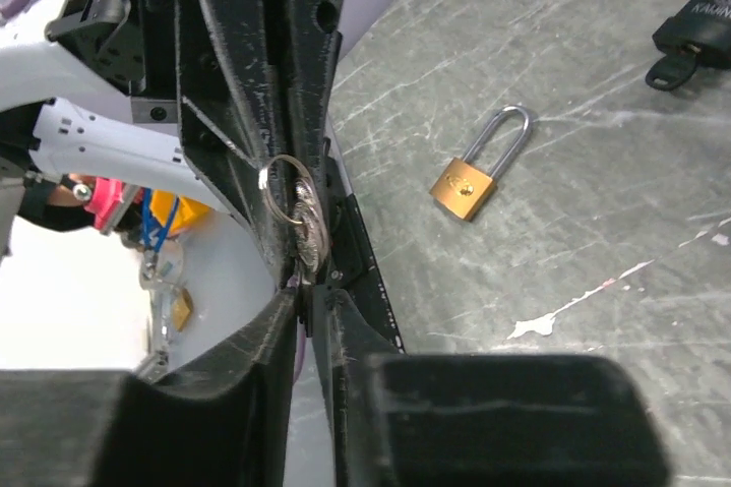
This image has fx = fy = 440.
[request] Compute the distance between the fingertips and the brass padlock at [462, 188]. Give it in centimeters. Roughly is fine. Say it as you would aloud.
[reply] thirty-one centimetres
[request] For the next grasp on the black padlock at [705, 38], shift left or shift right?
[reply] right
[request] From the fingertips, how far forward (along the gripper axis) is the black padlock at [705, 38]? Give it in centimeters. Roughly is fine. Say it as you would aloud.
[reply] twenty-two centimetres
